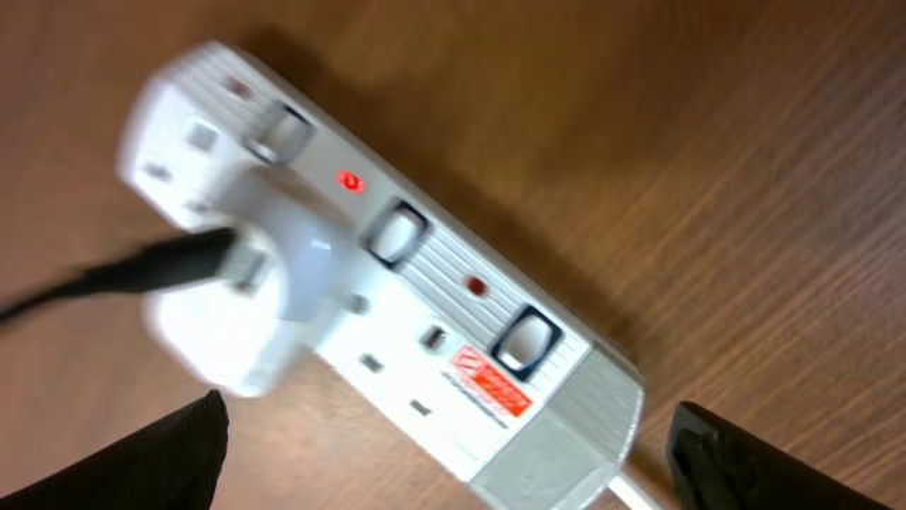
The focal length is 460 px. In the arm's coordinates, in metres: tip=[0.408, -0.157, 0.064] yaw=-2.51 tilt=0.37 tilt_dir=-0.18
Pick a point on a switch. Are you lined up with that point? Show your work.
Switch: at (285, 132)
Where the gripper would land: (492, 338)
Error right in the picture ≈ -0.074 m
Error up in the picture ≈ 0.065 m
Picture right, in the arm's axes = (cos(yaw), sin(yaw)) = (cos(-2.51), sin(-2.51)) = (-0.807, -0.590)
Picture up, in the arm's axes = (-sin(yaw), cos(yaw)) = (0.590, -0.807)
Move = error right × picture right + error up × picture up = -0.074 × (-0.807, -0.590) + 0.065 × (0.590, -0.807) = (0.098, -0.009) m
New position = tip + move = (0.408, -0.157) + (0.098, -0.009) = (0.506, -0.166) m
Length of the move = √(0.098² + (-0.009)²) = 0.098 m
Lined up (within 0.02 m)? 0.098 ≥ 0.02, so no
